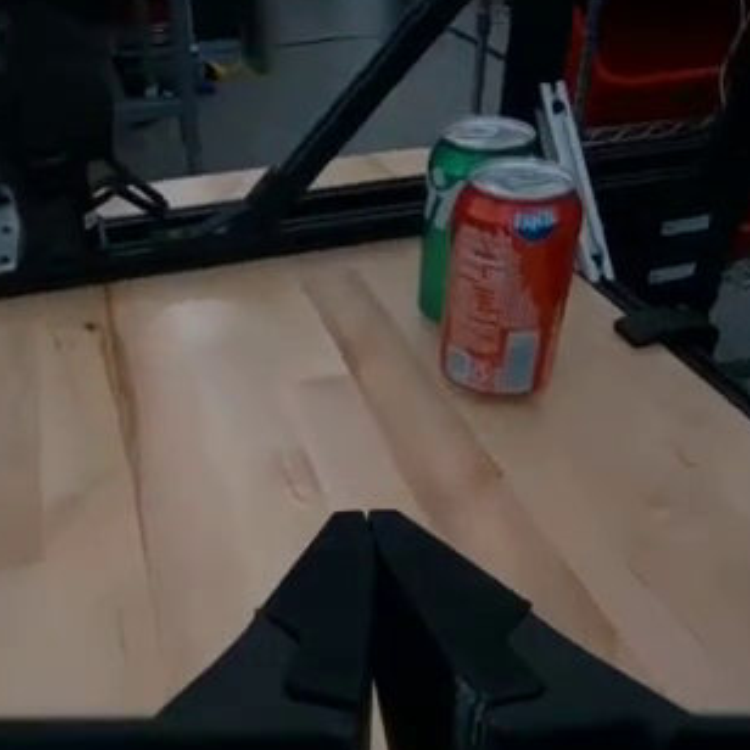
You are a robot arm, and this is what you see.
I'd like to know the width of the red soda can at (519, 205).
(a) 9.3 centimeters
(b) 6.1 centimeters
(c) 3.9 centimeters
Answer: b
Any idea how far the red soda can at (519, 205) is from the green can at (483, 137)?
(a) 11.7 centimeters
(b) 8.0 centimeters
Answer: b
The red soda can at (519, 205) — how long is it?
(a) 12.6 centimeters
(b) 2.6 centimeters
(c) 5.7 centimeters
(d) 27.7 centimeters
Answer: a
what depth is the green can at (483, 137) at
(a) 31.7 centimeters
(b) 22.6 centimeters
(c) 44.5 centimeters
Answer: c
